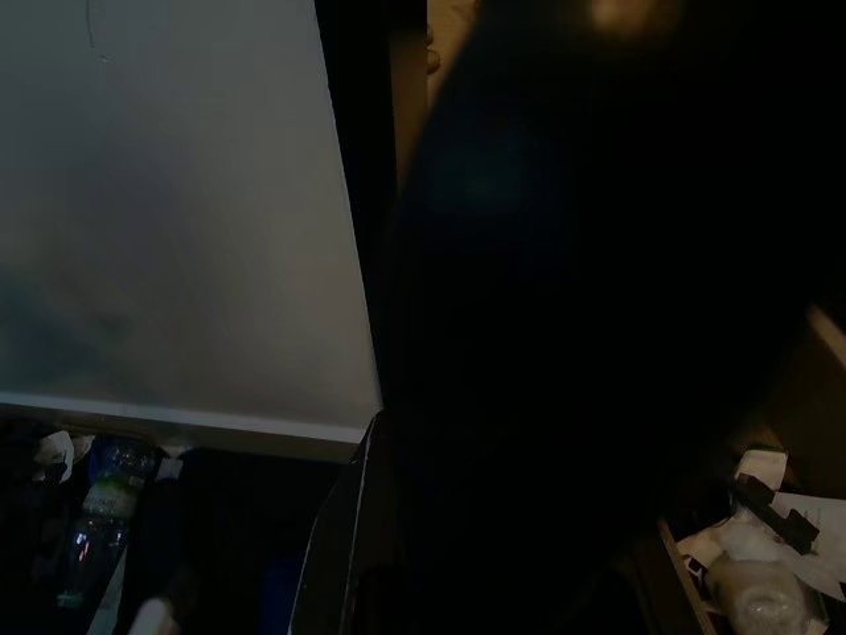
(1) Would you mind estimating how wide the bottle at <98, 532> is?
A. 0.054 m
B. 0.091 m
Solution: A
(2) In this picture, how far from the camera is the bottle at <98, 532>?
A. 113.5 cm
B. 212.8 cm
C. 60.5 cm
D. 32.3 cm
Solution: C
